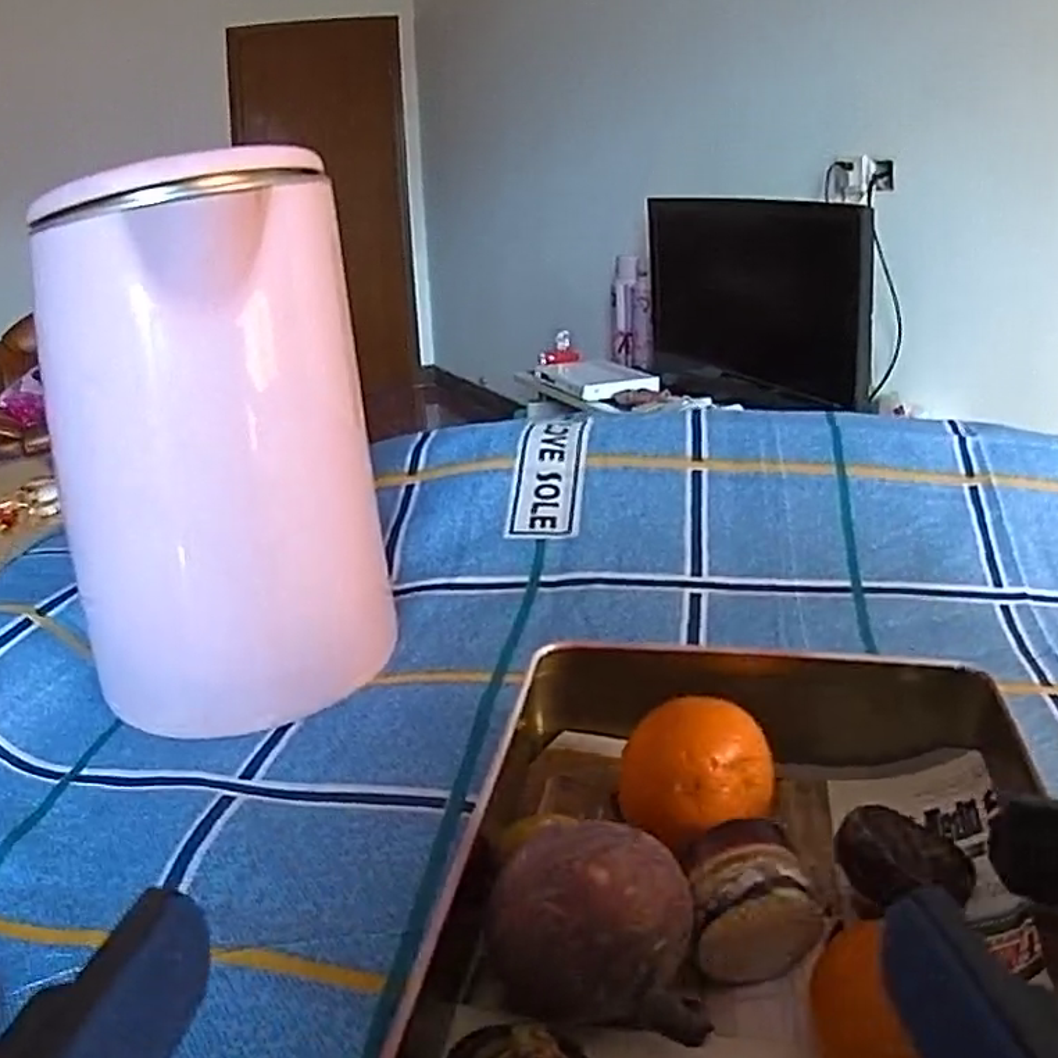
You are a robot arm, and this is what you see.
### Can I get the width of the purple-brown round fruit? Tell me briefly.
Approximately 0.048 m.

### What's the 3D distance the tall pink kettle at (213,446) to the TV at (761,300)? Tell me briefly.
Straight line: 1.721 m.

